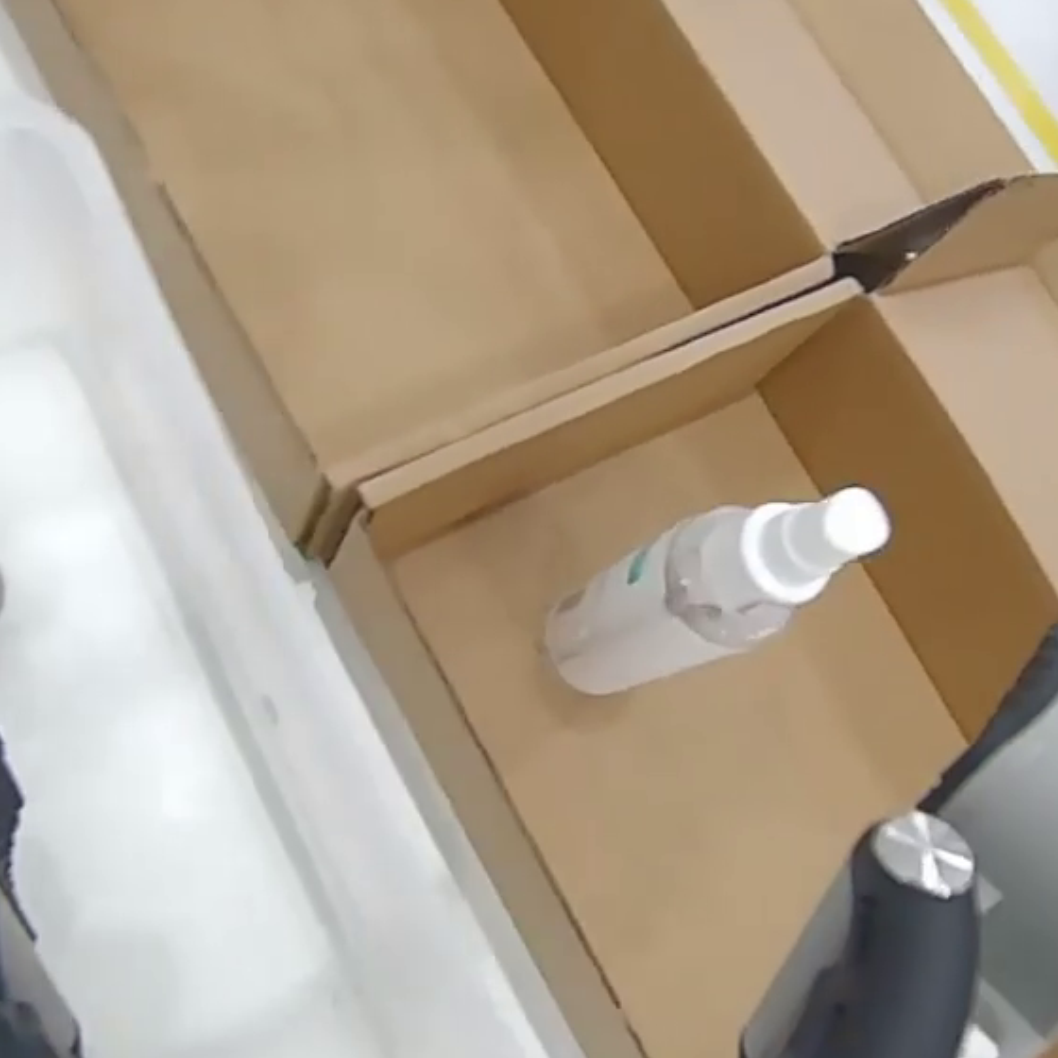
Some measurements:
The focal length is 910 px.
1. For grasp planning: is the width of the white bottle more than 1.6 centimetres?
yes
2. Does the white bottle have to shift right or left so it's in the horizontal middle of the photo?
left
